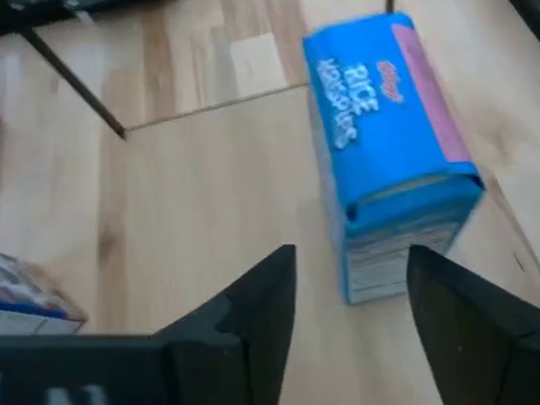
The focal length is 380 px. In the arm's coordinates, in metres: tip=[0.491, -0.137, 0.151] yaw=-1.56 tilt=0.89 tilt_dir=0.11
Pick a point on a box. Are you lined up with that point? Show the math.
Box: at (389, 207)
Going straight down, the gripper lands at: (358, 336)
Error right in the image ≈ 0.011 m
Error up in the image ≈ 0.011 m
Image right, in the arm's axes = (cos(yaw), sin(yaw)) = (cos(-1.56), sin(-1.56)) = (0.011, -1.000)
Image up, in the arm's axes = (-sin(yaw), cos(yaw)) = (1.000, 0.011)
Move = error right × image right + error up × image up = 0.011 × (0.011, -1.000) + 0.011 × (1.000, 0.011) = (0.011, -0.011) m
Target = tip + move = (0.491, -0.137) + (0.011, -0.011) = (0.502, -0.148) m
Length of the move = √(0.011² + (-0.011)²) = 0.016 m
Lined up (within 0.02 m)? 0.016 < 0.02, so yes
